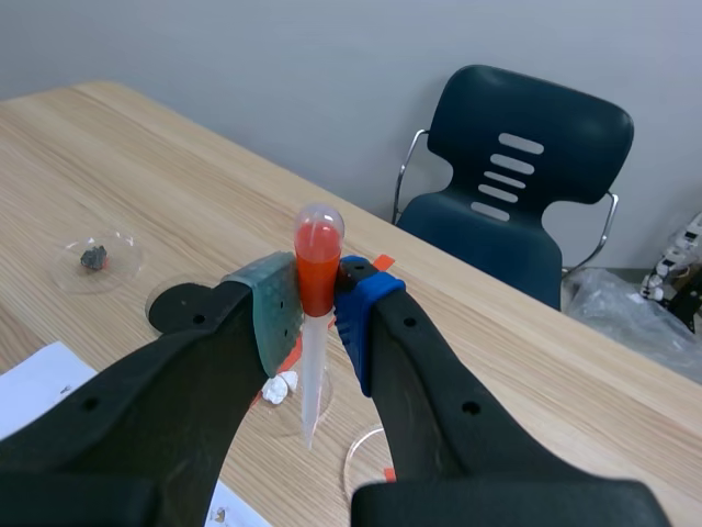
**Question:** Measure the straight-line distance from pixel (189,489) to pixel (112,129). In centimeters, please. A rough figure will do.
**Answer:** Roughly 74 cm in a straight line.

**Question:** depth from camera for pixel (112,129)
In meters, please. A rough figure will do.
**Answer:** Pixel (112,129) sits about 0.67 m away.

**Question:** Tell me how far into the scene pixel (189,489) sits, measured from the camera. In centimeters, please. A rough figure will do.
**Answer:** The depth is 7 cm.

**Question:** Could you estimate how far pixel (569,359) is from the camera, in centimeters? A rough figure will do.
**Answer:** 48 cm or so.

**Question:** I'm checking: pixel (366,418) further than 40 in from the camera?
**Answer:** nope

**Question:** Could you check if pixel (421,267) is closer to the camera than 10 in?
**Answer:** nope

